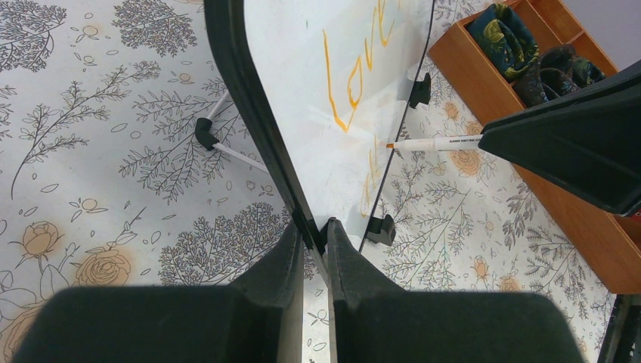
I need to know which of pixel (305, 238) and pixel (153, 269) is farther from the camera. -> Pixel (153, 269).
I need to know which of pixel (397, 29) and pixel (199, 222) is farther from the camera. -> Pixel (199, 222).
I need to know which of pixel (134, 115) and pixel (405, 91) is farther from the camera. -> Pixel (405, 91).
